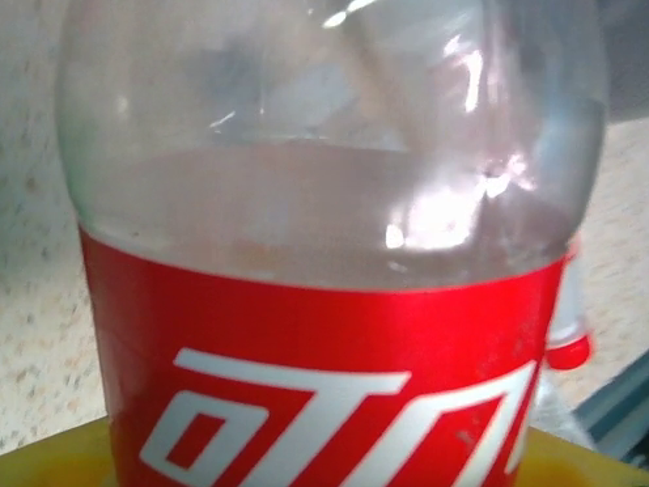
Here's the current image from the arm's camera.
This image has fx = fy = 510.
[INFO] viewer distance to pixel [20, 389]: 7 inches
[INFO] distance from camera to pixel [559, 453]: 3 inches
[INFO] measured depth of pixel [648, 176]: 13 inches
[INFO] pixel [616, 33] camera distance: 9 inches
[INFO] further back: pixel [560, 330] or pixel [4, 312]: pixel [560, 330]
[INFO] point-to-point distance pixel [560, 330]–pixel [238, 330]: 10 inches
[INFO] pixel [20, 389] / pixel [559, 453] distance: 7 inches
